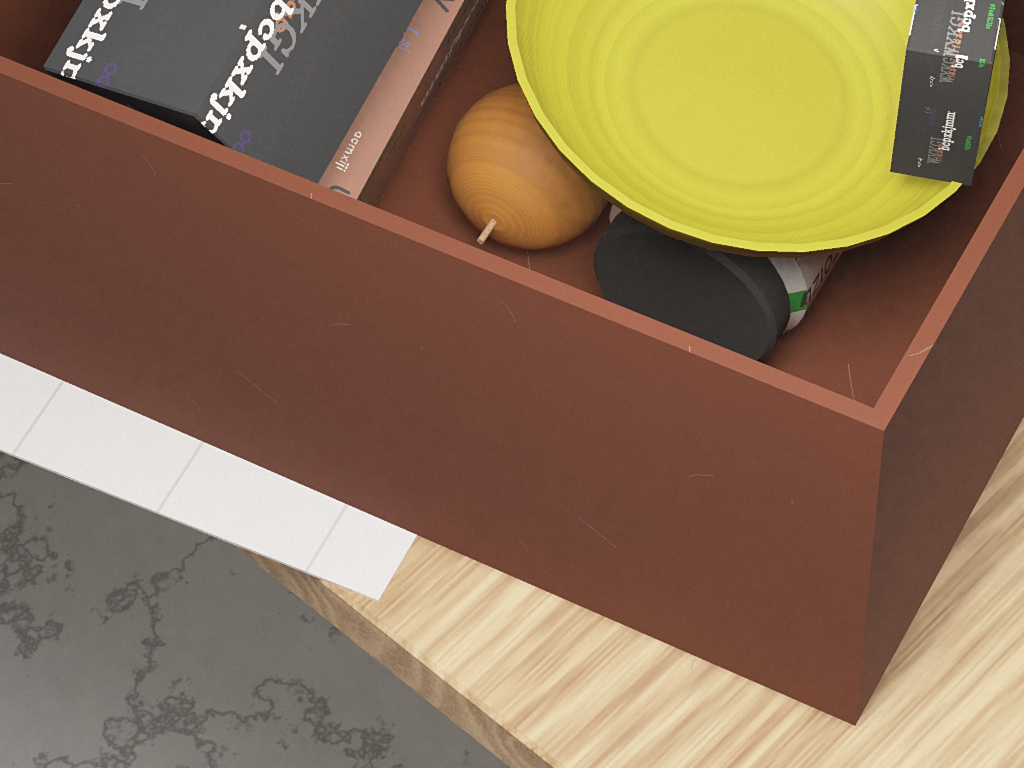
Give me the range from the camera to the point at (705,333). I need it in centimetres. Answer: 116.9 cm.
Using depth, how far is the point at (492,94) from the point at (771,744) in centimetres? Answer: 25.9 cm.
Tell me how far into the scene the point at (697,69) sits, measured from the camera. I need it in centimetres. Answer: 115.8 cm.
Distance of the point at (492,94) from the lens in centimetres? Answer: 120.0 cm.
